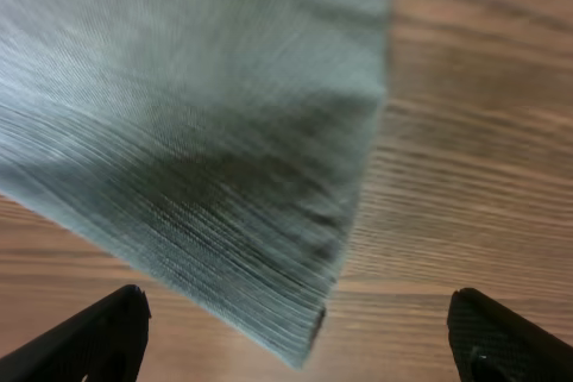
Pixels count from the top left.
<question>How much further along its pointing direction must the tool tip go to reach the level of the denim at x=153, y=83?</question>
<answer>Something like 2.3 inches.</answer>
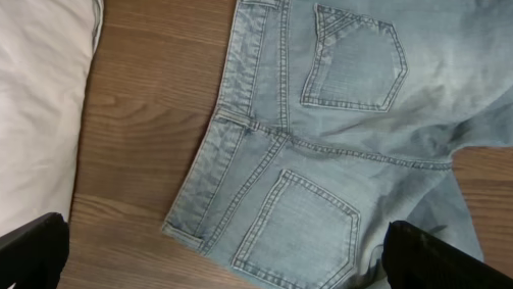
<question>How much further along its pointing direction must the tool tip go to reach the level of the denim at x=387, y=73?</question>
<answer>Something like 12.5 inches.</answer>
